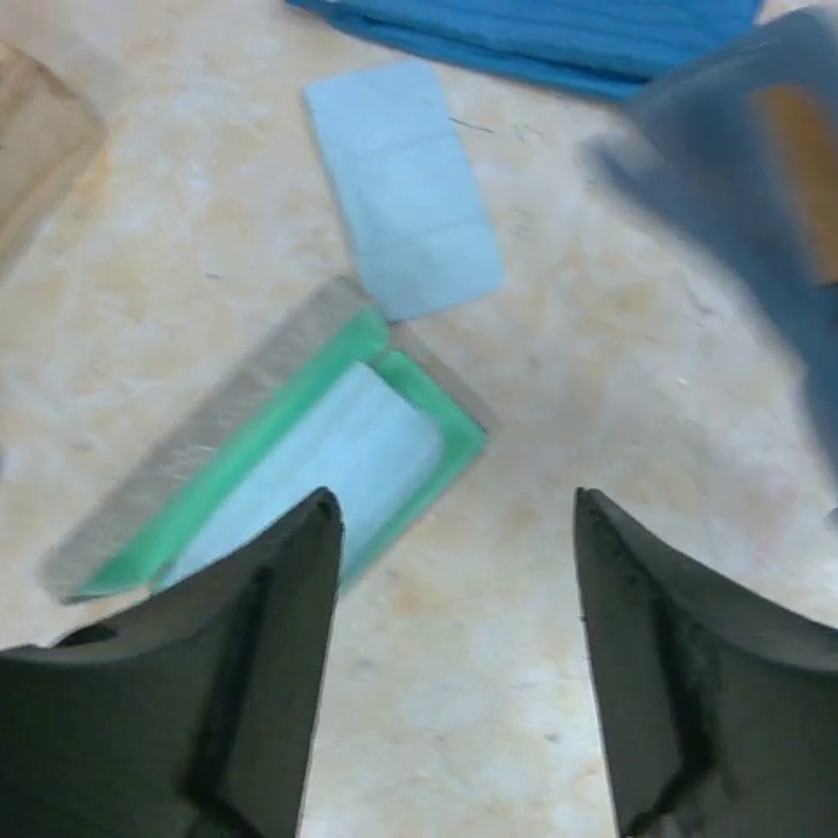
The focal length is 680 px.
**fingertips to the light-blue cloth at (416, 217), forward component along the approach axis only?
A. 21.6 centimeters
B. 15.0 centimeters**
A

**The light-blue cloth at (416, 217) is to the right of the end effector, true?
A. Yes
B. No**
B

